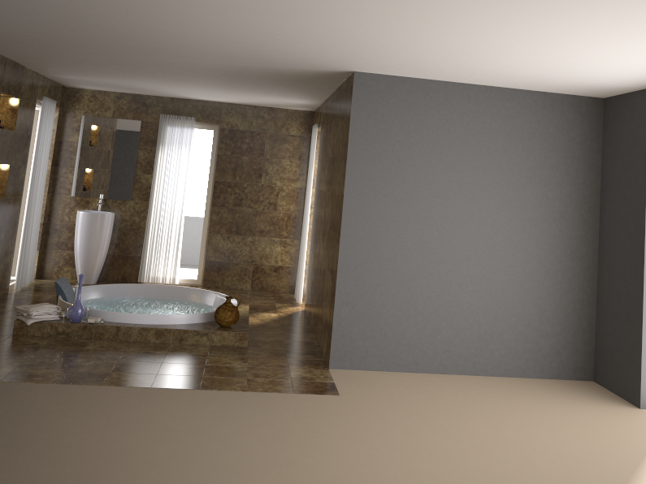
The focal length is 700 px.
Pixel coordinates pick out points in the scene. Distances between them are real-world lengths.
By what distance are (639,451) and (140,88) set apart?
6.69 m

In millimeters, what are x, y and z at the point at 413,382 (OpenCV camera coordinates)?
(726, 1093, 5931)

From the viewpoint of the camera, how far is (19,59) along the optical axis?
7113 mm

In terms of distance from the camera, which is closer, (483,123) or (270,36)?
(270,36)

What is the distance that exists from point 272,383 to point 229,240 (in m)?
4.39

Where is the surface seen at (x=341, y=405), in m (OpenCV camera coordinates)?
(0.14, 1.10, 5.22)

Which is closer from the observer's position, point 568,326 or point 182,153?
point 568,326

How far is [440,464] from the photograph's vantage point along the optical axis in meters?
4.29

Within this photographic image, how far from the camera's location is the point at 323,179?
7.74 meters

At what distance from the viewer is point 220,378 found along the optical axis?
566cm

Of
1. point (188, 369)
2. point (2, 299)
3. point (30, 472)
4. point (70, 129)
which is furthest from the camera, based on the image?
point (70, 129)

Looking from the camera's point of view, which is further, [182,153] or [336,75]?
[182,153]

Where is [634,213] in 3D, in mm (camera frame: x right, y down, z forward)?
(2551, -219, 5723)

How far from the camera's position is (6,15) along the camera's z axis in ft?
16.0

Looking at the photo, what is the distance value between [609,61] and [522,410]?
260 cm

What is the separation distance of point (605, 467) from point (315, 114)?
615 centimetres

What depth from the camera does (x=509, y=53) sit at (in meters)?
4.60

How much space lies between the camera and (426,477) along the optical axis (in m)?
4.09

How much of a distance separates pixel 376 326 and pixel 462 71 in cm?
226

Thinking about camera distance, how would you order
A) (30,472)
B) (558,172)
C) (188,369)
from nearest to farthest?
(30,472), (188,369), (558,172)

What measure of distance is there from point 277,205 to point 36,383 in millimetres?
4996

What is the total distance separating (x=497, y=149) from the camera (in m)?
6.15

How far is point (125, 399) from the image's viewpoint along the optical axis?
5.00 metres
